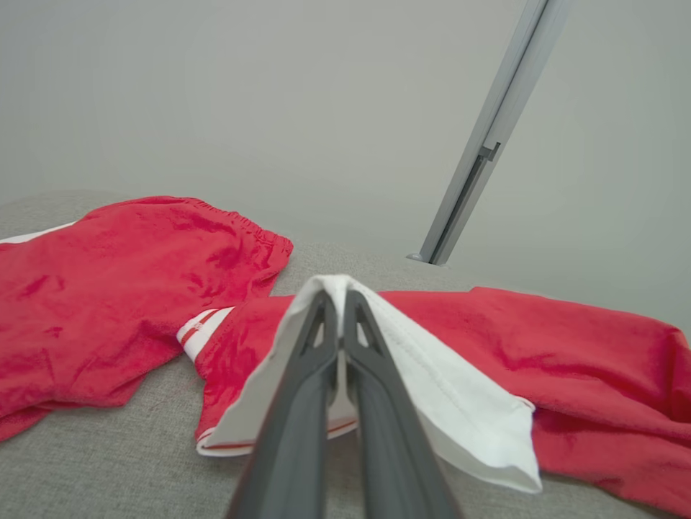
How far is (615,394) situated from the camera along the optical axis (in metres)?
0.227

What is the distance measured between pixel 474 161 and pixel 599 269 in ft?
1.246

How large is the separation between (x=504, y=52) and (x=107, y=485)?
2.427 ft

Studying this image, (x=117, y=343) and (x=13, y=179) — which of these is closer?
(x=117, y=343)

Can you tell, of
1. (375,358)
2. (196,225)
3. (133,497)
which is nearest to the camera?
(375,358)

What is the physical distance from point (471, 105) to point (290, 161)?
1.144 feet

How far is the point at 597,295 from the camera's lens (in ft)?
2.568

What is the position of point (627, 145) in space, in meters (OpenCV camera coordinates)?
(0.523, -0.212, 0.637)

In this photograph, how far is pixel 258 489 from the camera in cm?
5.2

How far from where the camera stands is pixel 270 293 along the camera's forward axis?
0.289 metres

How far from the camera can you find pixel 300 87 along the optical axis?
0.628 meters

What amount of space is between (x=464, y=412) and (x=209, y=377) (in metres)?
0.135

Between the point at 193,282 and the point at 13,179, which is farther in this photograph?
the point at 13,179

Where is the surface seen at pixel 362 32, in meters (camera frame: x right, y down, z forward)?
(0.028, -0.374, 0.587)

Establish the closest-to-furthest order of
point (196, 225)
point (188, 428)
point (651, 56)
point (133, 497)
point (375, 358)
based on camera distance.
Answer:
point (375, 358)
point (133, 497)
point (188, 428)
point (196, 225)
point (651, 56)

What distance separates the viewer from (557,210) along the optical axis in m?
0.702

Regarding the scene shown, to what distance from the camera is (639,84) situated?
0.591 m

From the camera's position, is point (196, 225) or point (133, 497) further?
point (196, 225)

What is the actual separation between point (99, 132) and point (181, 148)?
6.23 inches

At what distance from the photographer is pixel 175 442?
0.548ft

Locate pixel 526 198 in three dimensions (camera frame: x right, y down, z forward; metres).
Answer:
(0.359, -0.121, 0.695)

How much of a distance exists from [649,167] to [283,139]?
2.290 ft

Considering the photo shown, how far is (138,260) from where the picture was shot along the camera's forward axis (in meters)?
0.250
